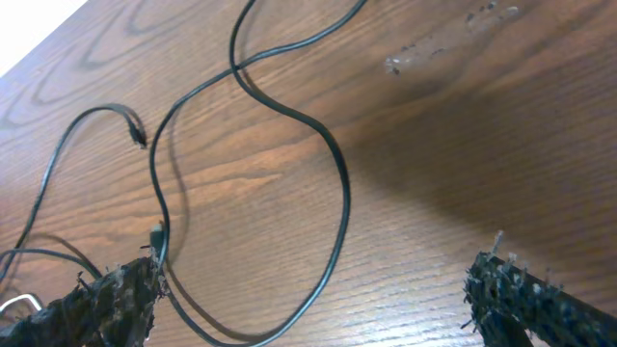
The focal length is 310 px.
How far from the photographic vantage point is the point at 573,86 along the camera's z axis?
0.542 ft

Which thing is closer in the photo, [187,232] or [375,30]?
[375,30]

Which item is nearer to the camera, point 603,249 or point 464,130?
point 603,249

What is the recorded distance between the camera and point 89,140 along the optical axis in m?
0.36

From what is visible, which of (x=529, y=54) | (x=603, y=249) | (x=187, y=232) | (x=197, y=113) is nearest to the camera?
(x=603, y=249)

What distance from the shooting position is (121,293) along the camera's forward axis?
77mm

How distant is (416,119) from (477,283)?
0.422 feet

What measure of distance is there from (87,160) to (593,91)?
44.6 cm

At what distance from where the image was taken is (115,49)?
37.2 centimetres

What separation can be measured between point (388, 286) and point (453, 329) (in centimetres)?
3.9

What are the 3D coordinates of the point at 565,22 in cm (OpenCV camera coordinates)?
(14.4, -8.3, 17.2)

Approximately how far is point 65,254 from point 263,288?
262mm

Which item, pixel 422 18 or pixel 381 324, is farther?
pixel 422 18

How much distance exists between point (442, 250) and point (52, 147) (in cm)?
46.3

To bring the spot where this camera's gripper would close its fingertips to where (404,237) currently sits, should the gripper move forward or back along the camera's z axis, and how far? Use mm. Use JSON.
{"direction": "forward", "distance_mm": 94}

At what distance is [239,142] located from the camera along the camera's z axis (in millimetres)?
260

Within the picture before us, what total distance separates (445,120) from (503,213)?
0.06 m

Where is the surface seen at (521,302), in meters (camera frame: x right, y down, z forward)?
(0.051, 0.031, 0.073)

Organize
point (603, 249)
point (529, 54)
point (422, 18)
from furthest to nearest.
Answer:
point (422, 18)
point (529, 54)
point (603, 249)

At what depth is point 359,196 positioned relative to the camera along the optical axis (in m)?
0.21

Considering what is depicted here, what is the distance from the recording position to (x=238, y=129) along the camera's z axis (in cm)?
26.3

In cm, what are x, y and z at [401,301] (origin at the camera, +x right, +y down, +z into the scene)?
(5.6, 7.6, 18.3)

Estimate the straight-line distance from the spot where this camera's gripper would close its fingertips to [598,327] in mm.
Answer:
66

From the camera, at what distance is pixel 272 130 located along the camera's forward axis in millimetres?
247

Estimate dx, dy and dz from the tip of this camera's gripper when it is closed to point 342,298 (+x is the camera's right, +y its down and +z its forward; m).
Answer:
(0.024, 0.046, 0.104)

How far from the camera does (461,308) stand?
0.17m

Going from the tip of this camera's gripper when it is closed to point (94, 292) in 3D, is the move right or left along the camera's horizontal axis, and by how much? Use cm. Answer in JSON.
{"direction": "left", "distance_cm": 4.7}
